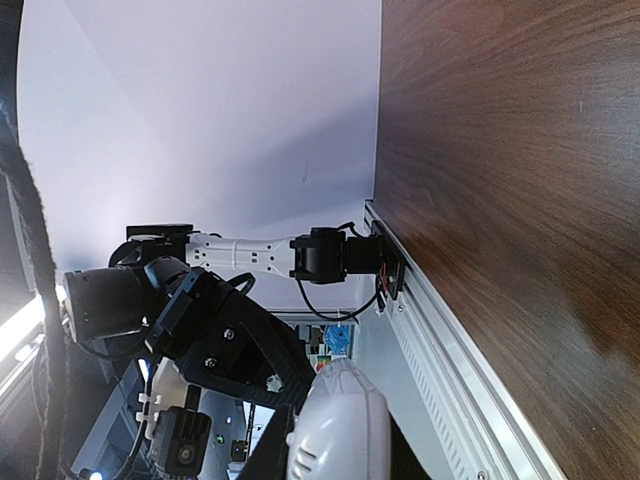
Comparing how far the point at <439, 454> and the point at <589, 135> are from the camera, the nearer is the point at <589, 135>.
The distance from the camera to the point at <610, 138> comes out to 12.0 centimetres.
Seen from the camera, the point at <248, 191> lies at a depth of 72.3 centimetres.
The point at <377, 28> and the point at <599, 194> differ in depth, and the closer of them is the point at <599, 194>.
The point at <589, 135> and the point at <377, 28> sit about 60.2 centimetres from each other.
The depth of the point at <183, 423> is 18.8 centimetres.
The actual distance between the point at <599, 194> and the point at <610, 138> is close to 2.9 centimetres.
